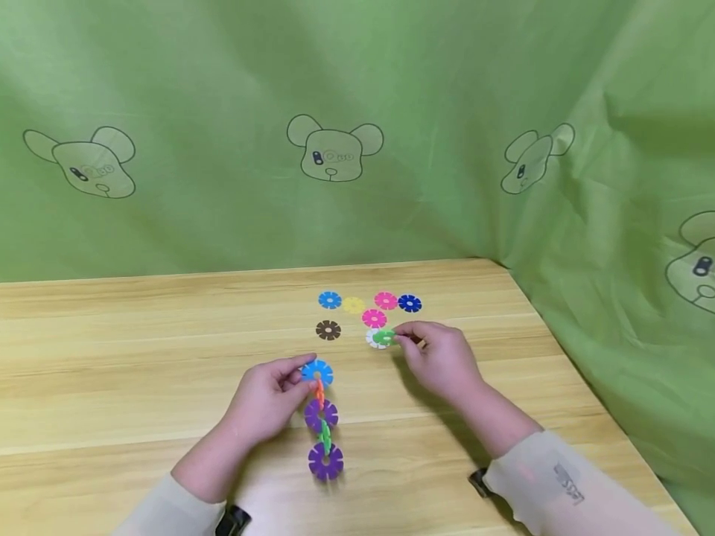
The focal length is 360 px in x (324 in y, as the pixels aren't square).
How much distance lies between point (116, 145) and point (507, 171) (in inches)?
21.11

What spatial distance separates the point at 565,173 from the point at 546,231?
10.7 cm

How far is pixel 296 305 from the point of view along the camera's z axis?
63.4 centimetres

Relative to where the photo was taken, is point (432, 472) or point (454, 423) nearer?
point (432, 472)

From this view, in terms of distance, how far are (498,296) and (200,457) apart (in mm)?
586

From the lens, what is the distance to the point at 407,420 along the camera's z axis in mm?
525

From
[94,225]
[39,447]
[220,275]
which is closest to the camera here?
[39,447]

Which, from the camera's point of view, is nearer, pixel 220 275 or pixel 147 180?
pixel 147 180

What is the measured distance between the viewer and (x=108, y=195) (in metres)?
0.447

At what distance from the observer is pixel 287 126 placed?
44.3cm

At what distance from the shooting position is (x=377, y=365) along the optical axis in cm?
58.0

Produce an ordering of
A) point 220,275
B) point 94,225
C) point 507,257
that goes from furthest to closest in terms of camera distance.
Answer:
1. point 507,257
2. point 220,275
3. point 94,225

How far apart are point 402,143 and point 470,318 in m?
0.366

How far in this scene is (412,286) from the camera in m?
0.709

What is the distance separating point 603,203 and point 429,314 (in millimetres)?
304

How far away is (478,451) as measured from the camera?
51.6cm

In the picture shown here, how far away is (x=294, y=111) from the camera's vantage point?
42.4cm

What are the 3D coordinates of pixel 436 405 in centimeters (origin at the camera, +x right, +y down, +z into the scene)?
(11.0, 22.1, 54.9)

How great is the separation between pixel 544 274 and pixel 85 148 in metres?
0.725

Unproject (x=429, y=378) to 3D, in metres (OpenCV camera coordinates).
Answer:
(0.085, 0.151, 0.463)

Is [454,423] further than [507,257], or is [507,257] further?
[507,257]

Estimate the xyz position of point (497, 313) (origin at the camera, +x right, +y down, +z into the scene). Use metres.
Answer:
(0.244, 0.091, 0.693)

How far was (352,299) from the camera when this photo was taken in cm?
66.7
